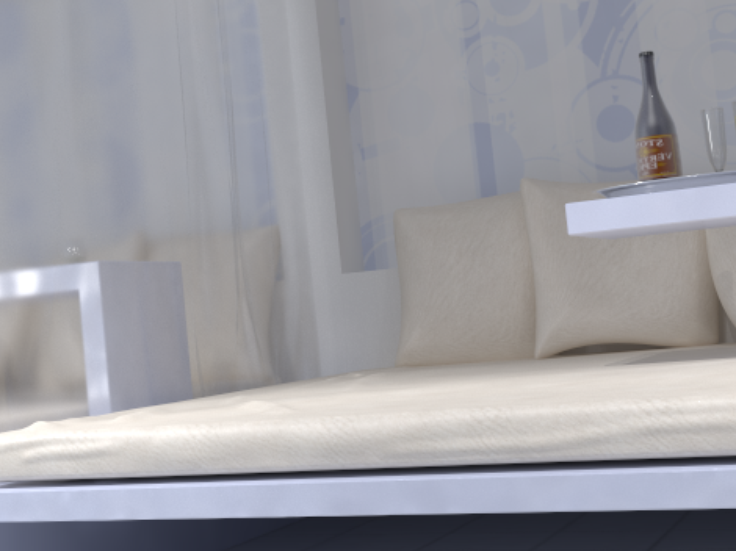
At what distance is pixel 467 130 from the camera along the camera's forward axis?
4.47 meters

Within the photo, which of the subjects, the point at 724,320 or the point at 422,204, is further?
the point at 422,204

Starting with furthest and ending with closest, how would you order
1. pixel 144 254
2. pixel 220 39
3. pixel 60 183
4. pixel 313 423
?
pixel 220 39 > pixel 144 254 > pixel 60 183 > pixel 313 423

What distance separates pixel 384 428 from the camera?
87.5 inches

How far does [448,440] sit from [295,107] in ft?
7.79

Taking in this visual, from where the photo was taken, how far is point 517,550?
10.6 ft

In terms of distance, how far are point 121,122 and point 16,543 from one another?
111 cm

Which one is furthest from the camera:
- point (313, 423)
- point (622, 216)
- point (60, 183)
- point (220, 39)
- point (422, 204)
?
point (422, 204)

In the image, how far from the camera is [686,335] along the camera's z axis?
3.89 meters

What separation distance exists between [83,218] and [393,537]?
44.3 inches

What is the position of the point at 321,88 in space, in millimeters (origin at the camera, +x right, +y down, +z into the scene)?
(-147, -598, 4430)

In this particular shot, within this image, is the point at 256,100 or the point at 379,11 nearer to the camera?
the point at 256,100

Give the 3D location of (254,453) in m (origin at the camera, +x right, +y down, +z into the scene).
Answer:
(-0.19, 0.29, 2.31)

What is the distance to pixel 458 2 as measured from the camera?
4.47 m

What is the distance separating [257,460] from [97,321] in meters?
1.03

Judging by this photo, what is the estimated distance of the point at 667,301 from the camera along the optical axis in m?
3.89

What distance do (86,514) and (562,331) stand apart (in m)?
1.82

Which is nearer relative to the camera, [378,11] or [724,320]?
[724,320]

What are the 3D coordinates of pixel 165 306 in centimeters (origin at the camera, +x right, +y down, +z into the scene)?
(-51, 8, 350)

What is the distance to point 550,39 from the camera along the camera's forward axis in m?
4.37

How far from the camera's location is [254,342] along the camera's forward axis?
392cm

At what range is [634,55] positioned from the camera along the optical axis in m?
4.27

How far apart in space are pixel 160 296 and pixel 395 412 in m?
1.37
